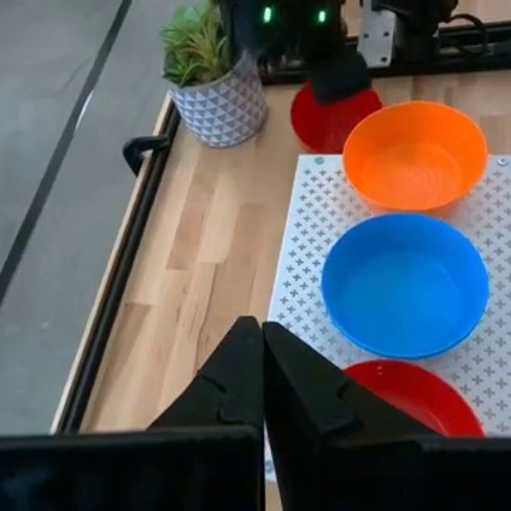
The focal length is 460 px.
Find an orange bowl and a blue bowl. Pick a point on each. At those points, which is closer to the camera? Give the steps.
Orange bowl: at (416, 148), depth: about 44.6 cm
Blue bowl: at (405, 276), depth: about 38.9 cm
Depths: 38.9 < 44.6
Closer: blue bowl
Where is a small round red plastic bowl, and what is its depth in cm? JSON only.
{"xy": [408, 385], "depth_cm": 32.9}
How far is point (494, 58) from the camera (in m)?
0.62
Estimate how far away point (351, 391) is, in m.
0.07
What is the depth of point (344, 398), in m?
0.07
